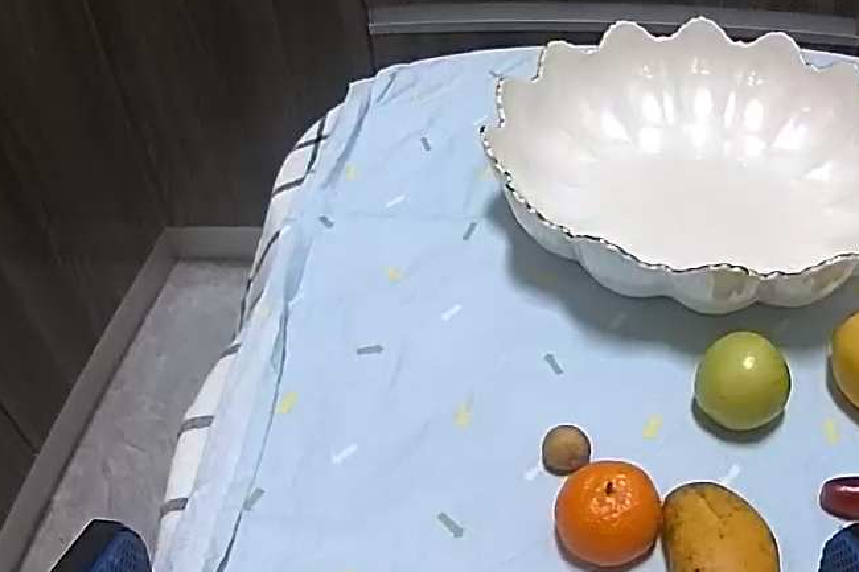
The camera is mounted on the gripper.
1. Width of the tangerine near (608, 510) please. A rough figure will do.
5 cm
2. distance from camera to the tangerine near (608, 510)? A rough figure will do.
34 cm
